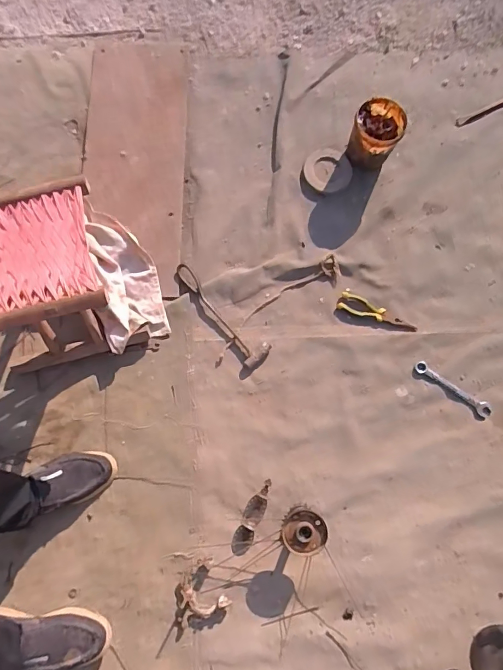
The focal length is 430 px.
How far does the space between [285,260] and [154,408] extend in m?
0.463

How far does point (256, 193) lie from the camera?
106.6cm

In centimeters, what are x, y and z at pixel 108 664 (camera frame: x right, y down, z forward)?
(-28.0, 64.5, 84.2)

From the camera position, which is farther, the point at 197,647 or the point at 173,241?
the point at 173,241

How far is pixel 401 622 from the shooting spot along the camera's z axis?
2.871ft

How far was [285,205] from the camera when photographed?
105.8 cm

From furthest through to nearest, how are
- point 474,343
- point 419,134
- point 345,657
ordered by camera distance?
point 419,134 > point 474,343 > point 345,657

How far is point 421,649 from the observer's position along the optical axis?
34.05 inches

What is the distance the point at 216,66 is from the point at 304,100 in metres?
0.249

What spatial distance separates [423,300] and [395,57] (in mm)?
653

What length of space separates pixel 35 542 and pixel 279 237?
0.875 meters

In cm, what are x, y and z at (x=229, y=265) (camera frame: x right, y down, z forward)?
(-5.2, -16.9, 104.0)

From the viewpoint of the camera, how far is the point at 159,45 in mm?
1141

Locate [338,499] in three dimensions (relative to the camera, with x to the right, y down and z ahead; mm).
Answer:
(185, 352, 917)

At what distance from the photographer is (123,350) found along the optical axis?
961mm

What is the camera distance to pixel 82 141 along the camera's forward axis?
1093 mm

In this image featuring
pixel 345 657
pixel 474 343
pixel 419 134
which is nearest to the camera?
pixel 345 657

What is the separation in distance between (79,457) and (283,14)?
1.226 meters

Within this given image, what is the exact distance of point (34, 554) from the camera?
0.898 metres

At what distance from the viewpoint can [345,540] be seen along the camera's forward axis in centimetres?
91.7

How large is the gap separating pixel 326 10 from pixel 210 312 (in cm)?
87.0

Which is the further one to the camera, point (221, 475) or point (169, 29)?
point (169, 29)
